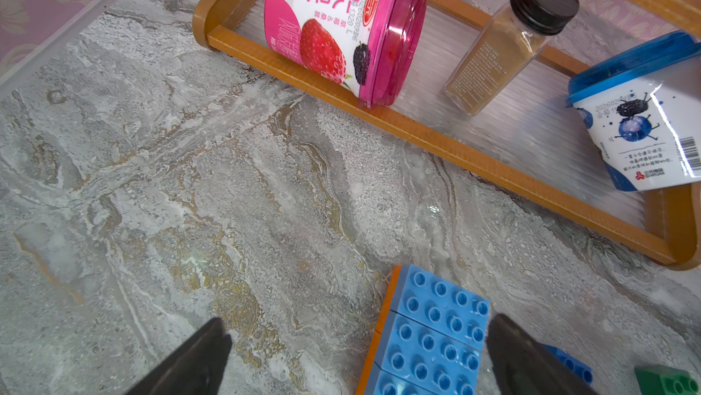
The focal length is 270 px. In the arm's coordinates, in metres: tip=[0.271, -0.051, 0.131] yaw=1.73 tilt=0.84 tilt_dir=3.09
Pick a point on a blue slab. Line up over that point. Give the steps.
Blue slab: pixel (430, 300)
Spot straight below the gripper: (324, 302)
Error right in the picture ≈ 0.068 m
Error up in the picture ≈ 0.002 m
Picture right, in the arm's axes = (cos(yaw), sin(yaw)) = (cos(1.73), sin(1.73)) = (-0.159, 0.987)
Picture up, in the arm's axes = (-sin(yaw), cos(yaw)) = (-0.987, -0.159)
Move = error right × picture right + error up × picture up = 0.068 × (-0.159, 0.987) + 0.002 × (-0.987, -0.159) = (-0.013, 0.067) m
Goal = tip + move = (0.271, -0.051) + (-0.013, 0.067) = (0.258, 0.016) m
Length of the move = √((-0.013)² + 0.067²) = 0.068 m
Lined up before the move (within 0.02 m)? 0.068 ≥ 0.02, so no
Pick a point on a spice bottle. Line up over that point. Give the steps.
Spice bottle: pixel (542, 7)
Spot straight below the gripper: (324, 302)
Error right in the picture ≈ 0.121 m
Error up in the picture ≈ 0.169 m
Picture right, in the arm's axes = (cos(yaw), sin(yaw)) = (cos(1.73), sin(1.73)) = (-0.159, 0.987)
Picture up, in the arm's axes = (-sin(yaw), cos(yaw)) = (-0.987, -0.159)
Move = error right × picture right + error up × picture up = 0.121 × (-0.159, 0.987) + 0.169 × (-0.987, -0.159) = (-0.186, 0.093) m
Goal = tip + move = (0.271, -0.051) + (-0.186, 0.093) = (0.085, 0.042) m
Length of the move = √((-0.186)² + 0.093²) = 0.208 m
Lined up before the move (within 0.02 m)? 0.208 ≥ 0.02, so no
